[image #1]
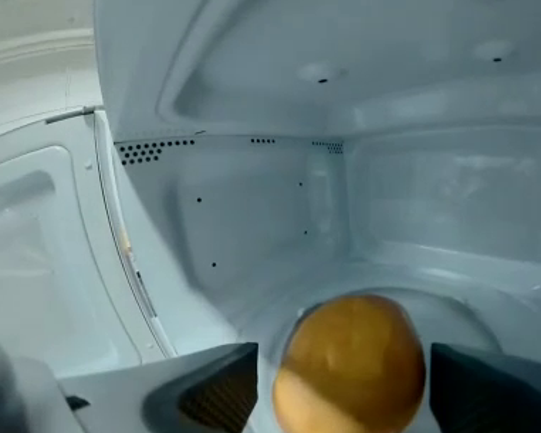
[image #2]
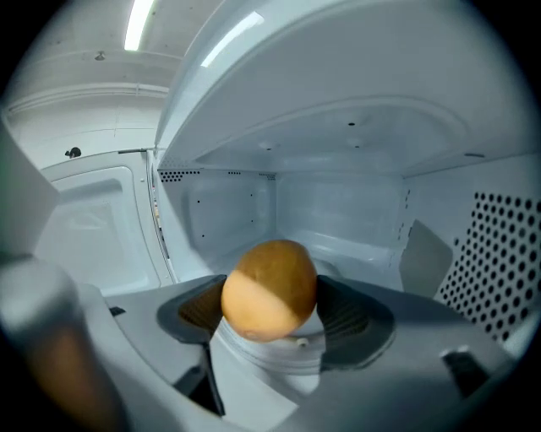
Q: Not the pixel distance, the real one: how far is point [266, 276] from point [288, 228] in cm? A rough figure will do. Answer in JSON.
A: {"estimate_cm": 27}
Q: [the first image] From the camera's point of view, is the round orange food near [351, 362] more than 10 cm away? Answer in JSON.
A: {"estimate": false}
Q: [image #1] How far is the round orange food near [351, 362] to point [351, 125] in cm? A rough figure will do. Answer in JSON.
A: {"estimate_cm": 25}
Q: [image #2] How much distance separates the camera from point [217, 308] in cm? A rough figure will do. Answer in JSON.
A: {"estimate_cm": 7}
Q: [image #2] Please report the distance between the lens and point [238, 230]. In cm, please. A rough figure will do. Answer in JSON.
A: {"estimate_cm": 28}
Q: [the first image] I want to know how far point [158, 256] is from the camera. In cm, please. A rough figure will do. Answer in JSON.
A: {"estimate_cm": 17}
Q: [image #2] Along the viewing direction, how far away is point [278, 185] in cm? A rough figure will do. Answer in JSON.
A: {"estimate_cm": 33}
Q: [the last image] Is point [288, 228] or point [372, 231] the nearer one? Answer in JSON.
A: {"estimate": "point [372, 231]"}
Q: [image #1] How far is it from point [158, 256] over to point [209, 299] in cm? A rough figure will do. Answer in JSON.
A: {"estimate_cm": 6}
